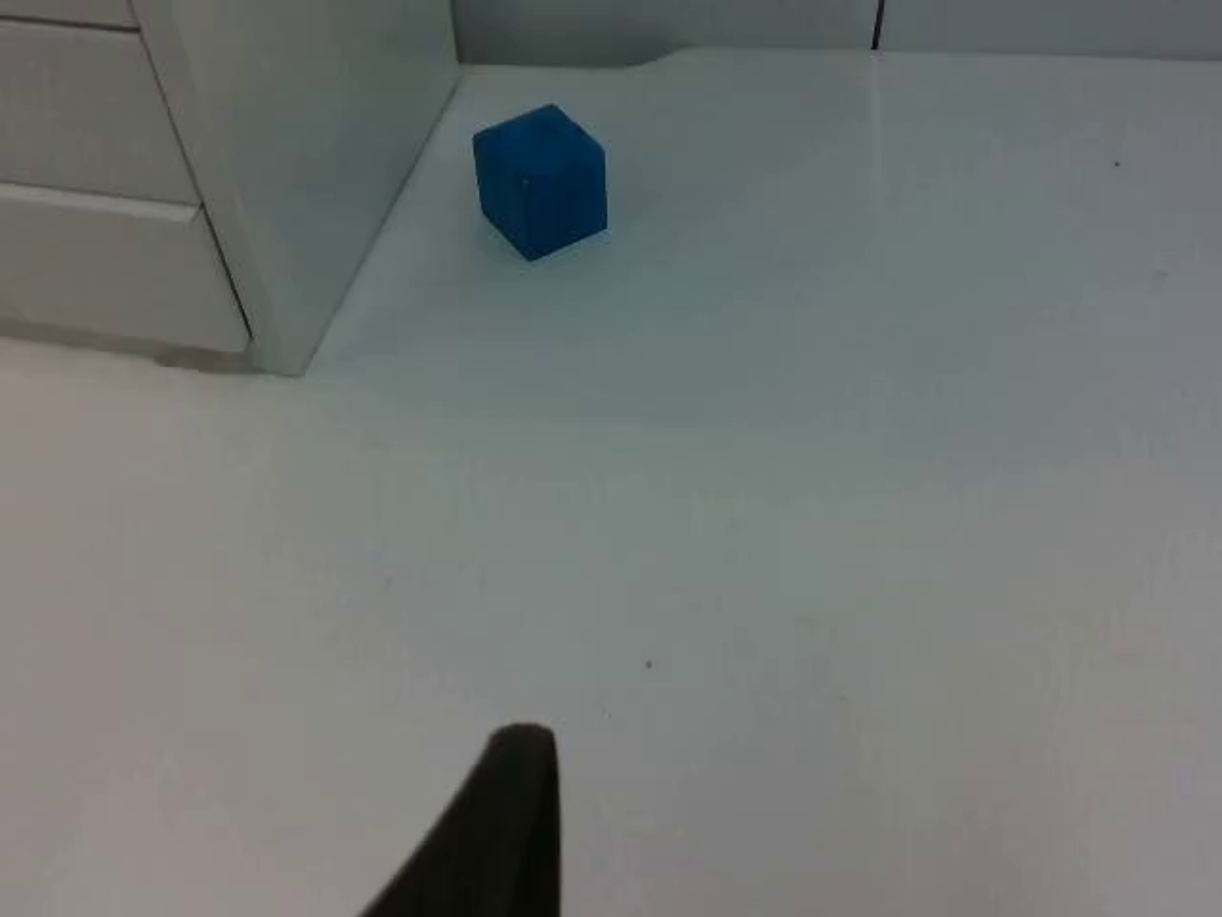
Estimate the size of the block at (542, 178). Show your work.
Real size ≈ 6.9 cm
Edges: (517, 117), (569, 245)
Size in the image = √((569 − 517)² + (245 − 117)²) = 138 px
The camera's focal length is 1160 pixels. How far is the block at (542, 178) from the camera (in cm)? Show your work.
Depth = focal length × real size / size in the image = 1160 × 6.9 / 138 = 58.0 cm
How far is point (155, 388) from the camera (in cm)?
55.0
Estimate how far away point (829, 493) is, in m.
0.49
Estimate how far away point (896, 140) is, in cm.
64.8
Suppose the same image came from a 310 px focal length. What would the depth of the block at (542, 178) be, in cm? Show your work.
Depth = focal length × real size / size in the image = 310 × 6.9 / 138 = 15.5 cm
